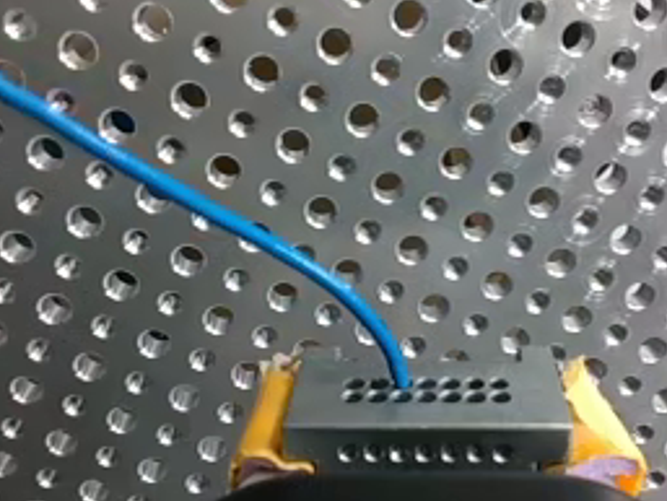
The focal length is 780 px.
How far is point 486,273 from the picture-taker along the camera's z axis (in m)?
0.227

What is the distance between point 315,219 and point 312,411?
0.113m

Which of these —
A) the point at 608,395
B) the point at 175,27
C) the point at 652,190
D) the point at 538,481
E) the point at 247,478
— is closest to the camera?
the point at 538,481

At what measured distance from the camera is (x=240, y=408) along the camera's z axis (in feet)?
0.806

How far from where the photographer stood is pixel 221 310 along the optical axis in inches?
9.29

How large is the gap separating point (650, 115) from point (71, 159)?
6.15 inches

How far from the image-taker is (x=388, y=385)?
0.396 feet

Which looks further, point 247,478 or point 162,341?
point 162,341

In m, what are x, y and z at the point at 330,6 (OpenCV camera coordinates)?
(0.000, -0.061, 0.201)

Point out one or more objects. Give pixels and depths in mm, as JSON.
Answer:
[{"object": "connector", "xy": [429, 401], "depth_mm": 117}]

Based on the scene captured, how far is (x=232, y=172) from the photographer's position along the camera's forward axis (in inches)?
8.80

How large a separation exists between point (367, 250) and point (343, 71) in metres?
0.050

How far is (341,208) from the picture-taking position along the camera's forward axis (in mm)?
219

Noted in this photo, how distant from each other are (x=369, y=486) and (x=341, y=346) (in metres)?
0.154

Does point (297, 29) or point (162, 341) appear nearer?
point (297, 29)

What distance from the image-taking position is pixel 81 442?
246 mm

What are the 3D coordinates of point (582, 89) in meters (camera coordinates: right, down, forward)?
(0.067, -0.044, 0.208)

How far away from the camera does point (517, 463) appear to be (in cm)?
10.8
